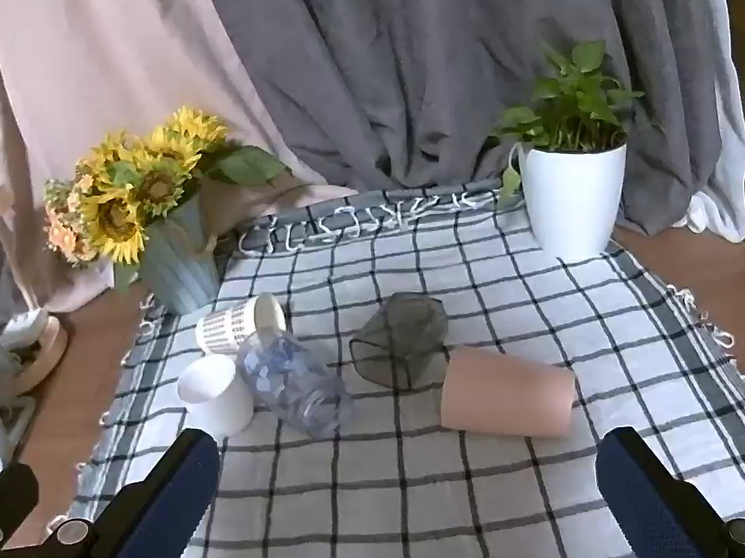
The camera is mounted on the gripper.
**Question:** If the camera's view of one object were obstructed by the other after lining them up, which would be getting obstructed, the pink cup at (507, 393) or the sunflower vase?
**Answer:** the sunflower vase

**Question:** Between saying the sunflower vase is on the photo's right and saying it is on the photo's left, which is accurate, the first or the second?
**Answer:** the second

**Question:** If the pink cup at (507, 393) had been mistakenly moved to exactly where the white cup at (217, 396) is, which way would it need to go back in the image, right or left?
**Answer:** right

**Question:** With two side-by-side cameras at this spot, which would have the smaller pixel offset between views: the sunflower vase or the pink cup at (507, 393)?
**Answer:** the sunflower vase

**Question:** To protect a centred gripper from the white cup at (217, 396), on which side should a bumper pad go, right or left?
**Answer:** left

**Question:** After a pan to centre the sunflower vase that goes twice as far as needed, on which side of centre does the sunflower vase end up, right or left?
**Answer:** right

